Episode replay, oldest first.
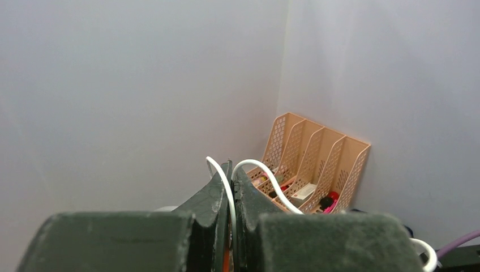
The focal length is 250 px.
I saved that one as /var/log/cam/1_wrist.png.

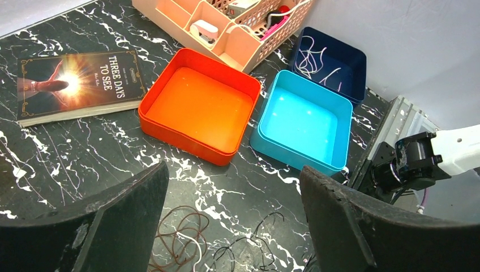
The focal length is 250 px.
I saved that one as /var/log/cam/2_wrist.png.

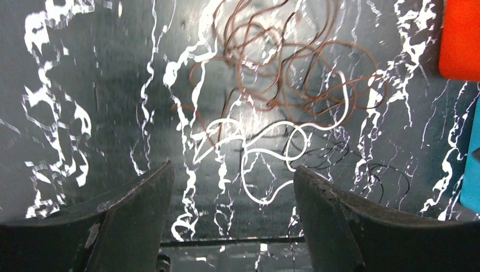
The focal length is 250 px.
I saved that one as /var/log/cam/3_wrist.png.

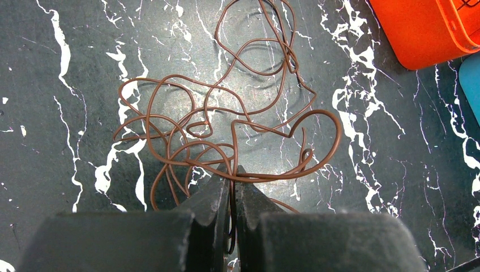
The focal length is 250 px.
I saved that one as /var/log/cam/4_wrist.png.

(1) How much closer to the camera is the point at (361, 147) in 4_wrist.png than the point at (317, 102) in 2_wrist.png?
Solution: 34.3 cm
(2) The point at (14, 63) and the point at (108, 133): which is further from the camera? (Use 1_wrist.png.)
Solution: The point at (108, 133)
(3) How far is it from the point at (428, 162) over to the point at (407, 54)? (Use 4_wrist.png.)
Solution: 11.5 cm
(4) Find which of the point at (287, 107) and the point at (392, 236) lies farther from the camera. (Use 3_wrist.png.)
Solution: The point at (287, 107)
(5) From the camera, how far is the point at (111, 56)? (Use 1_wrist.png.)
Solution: 55.9 cm
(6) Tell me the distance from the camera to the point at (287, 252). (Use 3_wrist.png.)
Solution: 32.2 cm
